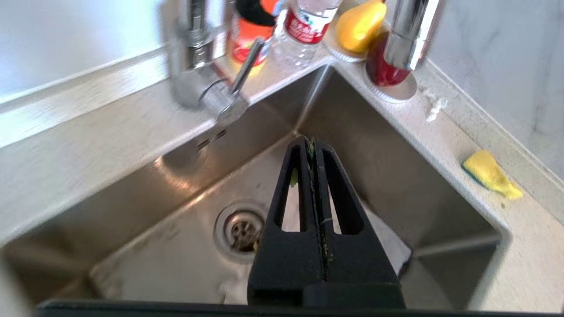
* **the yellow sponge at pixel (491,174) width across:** 3.9 cm
